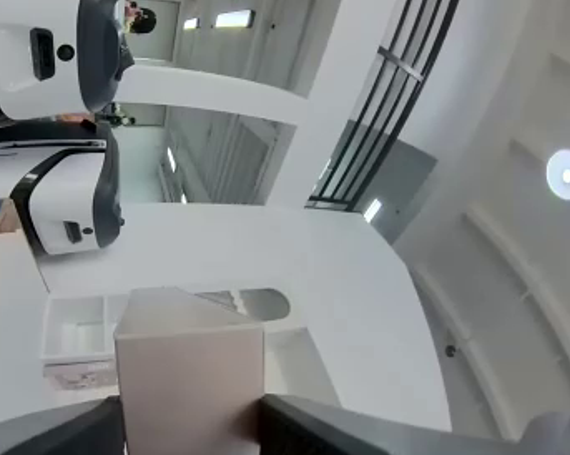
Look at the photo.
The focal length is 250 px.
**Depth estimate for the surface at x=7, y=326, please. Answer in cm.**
37.3 cm.

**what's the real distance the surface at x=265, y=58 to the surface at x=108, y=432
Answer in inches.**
117.9 in.

